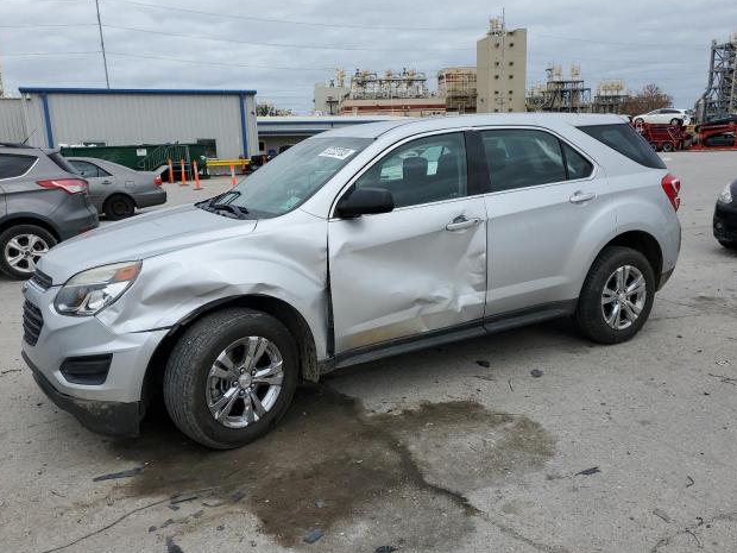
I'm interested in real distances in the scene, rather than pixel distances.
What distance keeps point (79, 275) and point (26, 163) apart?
17.9 ft

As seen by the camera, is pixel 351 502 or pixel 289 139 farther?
pixel 289 139

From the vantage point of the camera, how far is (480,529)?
8.88ft

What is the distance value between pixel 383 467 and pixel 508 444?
0.72 meters

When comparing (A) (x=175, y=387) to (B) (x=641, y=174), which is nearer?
(A) (x=175, y=387)

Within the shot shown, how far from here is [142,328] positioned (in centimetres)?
311

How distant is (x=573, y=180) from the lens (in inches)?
178

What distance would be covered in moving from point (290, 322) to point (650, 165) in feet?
10.4

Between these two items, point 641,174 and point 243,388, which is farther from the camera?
point 641,174

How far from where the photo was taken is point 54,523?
9.37ft

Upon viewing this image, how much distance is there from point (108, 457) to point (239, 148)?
31694 mm

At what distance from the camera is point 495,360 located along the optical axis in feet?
15.4

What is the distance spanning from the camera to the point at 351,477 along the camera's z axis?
3.16 meters

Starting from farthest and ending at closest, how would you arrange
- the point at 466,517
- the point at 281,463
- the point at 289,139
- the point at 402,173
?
the point at 289,139 > the point at 402,173 > the point at 281,463 > the point at 466,517

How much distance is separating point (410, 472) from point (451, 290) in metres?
1.26

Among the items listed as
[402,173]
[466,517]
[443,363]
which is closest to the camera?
[466,517]

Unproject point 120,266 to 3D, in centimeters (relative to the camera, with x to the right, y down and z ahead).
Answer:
(-124, -5, 319)

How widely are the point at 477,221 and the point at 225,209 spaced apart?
1604mm

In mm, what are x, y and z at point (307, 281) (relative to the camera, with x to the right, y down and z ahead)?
(-338, 26, 3500)

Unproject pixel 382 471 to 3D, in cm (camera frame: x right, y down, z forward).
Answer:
(7, 99, 320)

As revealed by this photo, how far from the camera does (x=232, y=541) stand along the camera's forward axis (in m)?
2.69

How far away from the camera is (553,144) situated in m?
4.55

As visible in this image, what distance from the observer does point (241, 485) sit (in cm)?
312
